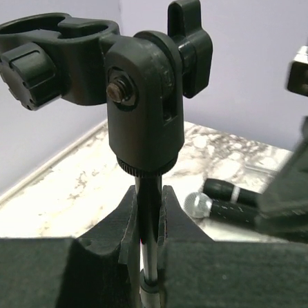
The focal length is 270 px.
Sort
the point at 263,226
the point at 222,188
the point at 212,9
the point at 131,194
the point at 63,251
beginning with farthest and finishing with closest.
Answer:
the point at 212,9 → the point at 222,188 → the point at 263,226 → the point at 131,194 → the point at 63,251

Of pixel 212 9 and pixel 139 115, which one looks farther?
pixel 212 9

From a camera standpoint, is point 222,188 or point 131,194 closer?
point 131,194

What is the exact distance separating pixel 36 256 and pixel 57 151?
2.401 feet

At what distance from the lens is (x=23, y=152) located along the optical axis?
0.635 metres

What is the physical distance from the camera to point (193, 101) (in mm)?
796

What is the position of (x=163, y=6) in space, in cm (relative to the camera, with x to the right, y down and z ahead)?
(2.4, -37.7, 69.2)

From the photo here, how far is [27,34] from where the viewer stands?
82 mm

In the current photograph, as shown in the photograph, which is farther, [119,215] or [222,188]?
[222,188]

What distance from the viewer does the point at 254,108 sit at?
69.8 cm

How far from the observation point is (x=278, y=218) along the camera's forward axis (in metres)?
0.196

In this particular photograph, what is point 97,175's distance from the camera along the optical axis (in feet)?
2.114

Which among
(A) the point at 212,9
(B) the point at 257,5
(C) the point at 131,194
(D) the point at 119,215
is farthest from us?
(A) the point at 212,9

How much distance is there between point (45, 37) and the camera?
0.077 meters

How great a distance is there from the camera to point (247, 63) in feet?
2.129

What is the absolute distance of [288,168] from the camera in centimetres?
16.9

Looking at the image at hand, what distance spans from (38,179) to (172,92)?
2.101 ft

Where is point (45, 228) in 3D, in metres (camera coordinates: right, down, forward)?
(-0.212, 0.145, 0.533)

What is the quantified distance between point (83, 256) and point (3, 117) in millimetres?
611

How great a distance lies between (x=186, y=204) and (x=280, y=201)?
0.366 m

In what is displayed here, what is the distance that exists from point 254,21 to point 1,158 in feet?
2.068

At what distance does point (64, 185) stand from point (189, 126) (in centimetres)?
38.1

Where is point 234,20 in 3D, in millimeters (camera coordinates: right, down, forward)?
(185, -307, 615)
